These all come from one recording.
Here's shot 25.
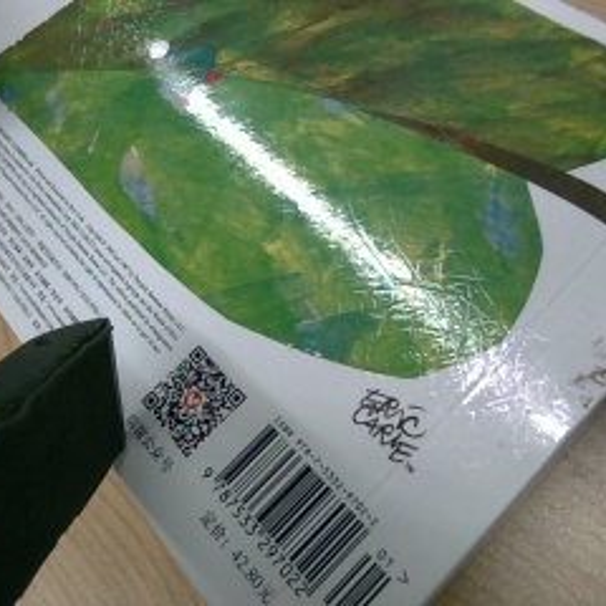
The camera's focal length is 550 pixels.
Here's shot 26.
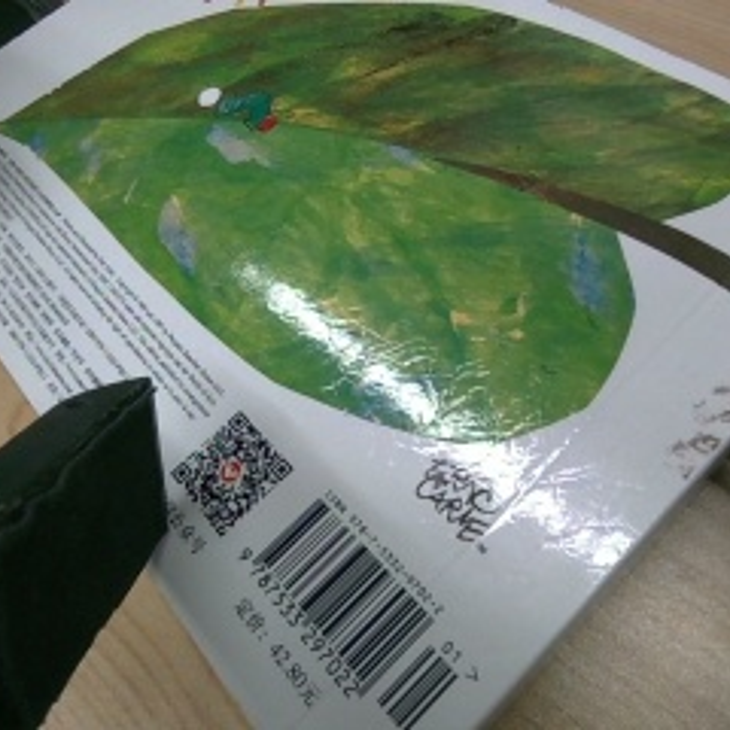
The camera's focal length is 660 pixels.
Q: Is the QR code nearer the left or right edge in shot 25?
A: left
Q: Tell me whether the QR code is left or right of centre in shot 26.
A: left
